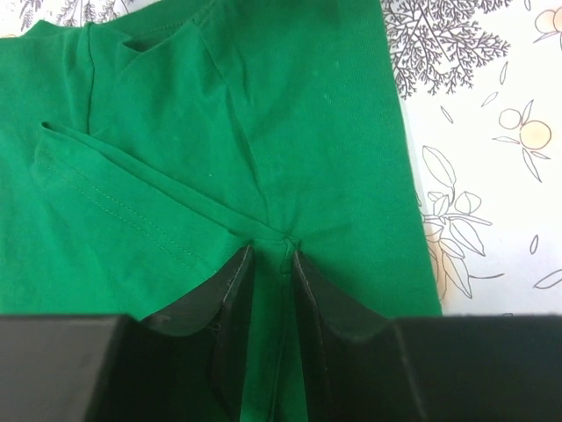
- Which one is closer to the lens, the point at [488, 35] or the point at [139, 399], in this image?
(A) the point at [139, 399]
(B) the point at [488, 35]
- (A) the point at [139, 399]
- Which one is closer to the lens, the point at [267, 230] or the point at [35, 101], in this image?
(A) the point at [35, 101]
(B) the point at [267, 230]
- (B) the point at [267, 230]
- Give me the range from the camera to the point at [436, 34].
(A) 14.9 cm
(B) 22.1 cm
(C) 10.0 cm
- (A) 14.9 cm
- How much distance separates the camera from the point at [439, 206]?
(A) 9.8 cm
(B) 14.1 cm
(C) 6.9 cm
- (B) 14.1 cm
